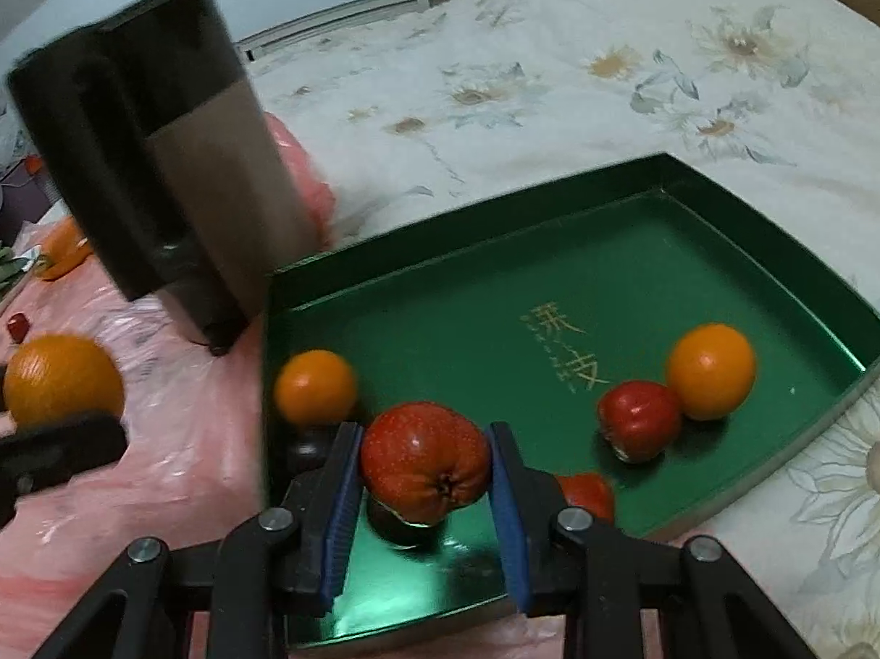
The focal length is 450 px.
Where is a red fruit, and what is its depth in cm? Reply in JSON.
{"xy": [424, 460], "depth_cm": 9.8}
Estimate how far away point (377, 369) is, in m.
0.23
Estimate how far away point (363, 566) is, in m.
0.16
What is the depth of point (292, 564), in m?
0.07
